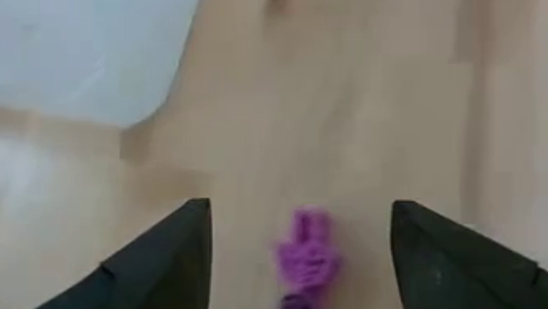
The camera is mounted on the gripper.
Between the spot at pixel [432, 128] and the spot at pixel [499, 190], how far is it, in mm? Close to 26 mm.
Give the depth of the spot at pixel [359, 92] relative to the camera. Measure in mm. It's 170 mm away.
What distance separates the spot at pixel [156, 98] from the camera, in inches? I'd say 7.4 in.
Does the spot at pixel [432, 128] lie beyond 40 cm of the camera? no
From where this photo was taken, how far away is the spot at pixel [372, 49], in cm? The camera is 17.2 cm from the spot at pixel [372, 49].
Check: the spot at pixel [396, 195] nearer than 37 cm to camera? yes
